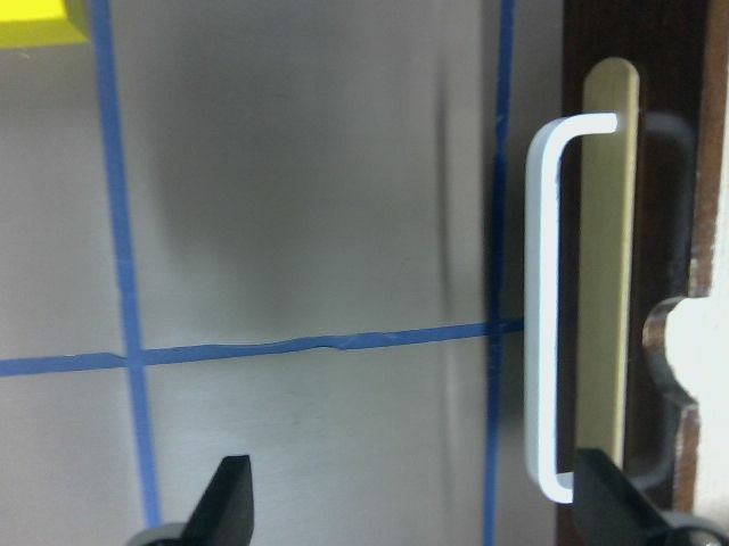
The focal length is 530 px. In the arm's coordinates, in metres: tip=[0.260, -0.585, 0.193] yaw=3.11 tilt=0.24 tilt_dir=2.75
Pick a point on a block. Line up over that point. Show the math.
Block: pixel (31, 23)
Spot straight below the gripper: (318, 306)
Offset right in the picture ≈ -0.138 m
Offset up in the picture ≈ 0.160 m
Picture right, in the arm's axes = (cos(yaw), sin(yaw)) = (cos(3.11), sin(3.11)) = (-1.000, 0.032)
Picture up, in the arm's axes = (-sin(yaw), cos(yaw)) = (-0.032, -1.000)
Move = offset right * picture right + offset up * picture up = -0.138 * (-1.000, 0.032) + 0.160 * (-0.032, -1.000) = (0.133, -0.164) m
Goal = tip + move = (0.260, -0.585) + (0.133, -0.164) = (0.393, -0.749) m
Length of the move = sqrt(0.133^2 + (-0.164)^2) = 0.211 m
Lined up to begin with (within 0.02 m)? 0.211 >= 0.02, so no
